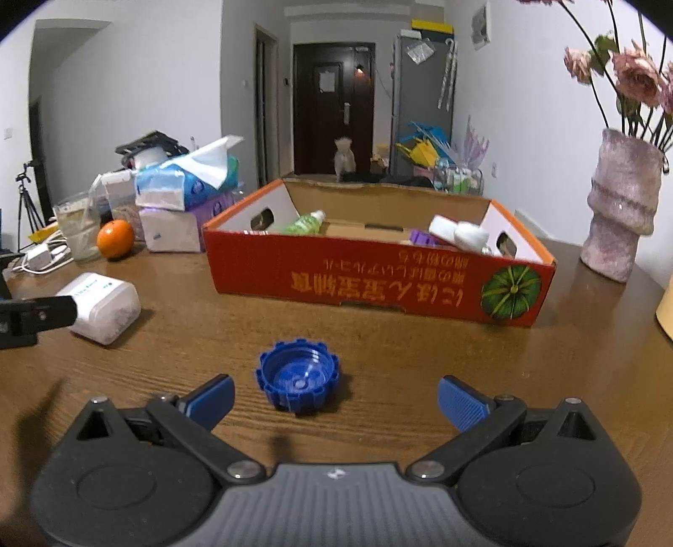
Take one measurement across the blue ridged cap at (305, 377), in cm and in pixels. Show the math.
Actual span ≈ 5.4 cm
Opposite edges: (258, 363), (336, 387)
Span in the image = √((336 − 258)² + (387 − 363)²) = 82 px
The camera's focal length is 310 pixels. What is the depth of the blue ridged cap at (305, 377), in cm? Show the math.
Distance = focal length × actual span / span in the image = 310 × 5.4 / 82 = 20.4 cm
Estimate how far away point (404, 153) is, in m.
2.497
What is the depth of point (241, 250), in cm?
27.3
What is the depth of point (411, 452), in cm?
16.8
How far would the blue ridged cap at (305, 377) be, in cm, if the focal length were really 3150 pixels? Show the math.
Distance = focal length × actual span / span in the image = 3150 × 5.4 / 82 = 207.4 cm
